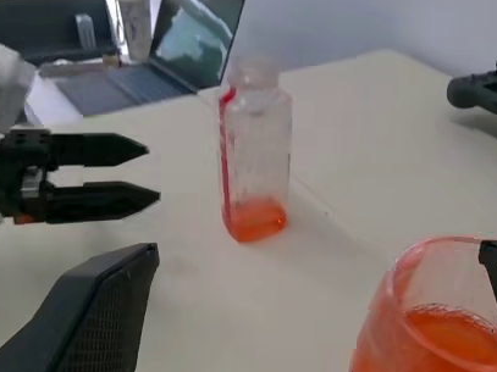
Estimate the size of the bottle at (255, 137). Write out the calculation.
Actual span ≈ 15.9 cm
Endpoints: (255, 59), (255, 240)
Span in pixels = 240 − 59 = 181 px
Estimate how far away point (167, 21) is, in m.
1.182
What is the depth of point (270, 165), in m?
0.399
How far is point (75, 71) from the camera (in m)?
1.194
